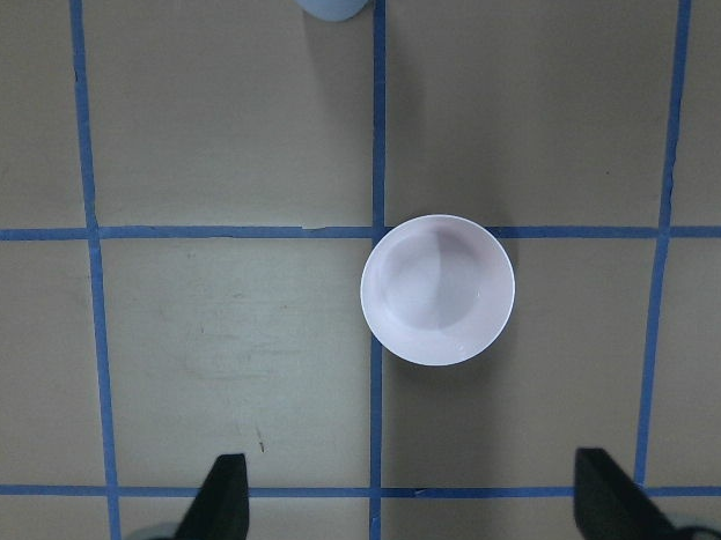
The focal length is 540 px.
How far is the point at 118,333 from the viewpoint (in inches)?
18.63

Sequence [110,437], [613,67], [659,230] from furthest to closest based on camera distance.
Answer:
[110,437], [659,230], [613,67]

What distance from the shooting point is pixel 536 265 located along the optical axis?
45.5 centimetres

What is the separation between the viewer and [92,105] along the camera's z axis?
433 mm

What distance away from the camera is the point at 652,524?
0.344 feet

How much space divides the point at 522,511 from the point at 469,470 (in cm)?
6.5

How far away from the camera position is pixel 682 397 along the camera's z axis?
1.572 feet

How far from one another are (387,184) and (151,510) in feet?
1.210

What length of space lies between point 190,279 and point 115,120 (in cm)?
14.0

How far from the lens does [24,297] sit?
46.9 centimetres

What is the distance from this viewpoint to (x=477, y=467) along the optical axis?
1.628 ft

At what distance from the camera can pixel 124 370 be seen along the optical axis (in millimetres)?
480

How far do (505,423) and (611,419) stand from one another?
0.097 metres

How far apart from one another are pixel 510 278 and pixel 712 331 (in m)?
0.204

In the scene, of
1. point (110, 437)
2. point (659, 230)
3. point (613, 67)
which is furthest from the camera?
point (110, 437)

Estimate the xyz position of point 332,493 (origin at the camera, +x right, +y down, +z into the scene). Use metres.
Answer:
(-0.025, 0.205, 0.498)

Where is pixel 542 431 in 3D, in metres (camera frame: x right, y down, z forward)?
(0.165, 0.147, 0.489)

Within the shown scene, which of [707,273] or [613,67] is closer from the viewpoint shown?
[613,67]

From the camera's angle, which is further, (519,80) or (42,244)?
(42,244)

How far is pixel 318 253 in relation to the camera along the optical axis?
1.492 ft

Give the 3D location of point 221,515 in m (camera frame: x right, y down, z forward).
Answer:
(-0.029, 0.052, 0.115)

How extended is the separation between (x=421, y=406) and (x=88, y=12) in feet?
1.381

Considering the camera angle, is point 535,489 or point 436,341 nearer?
point 436,341
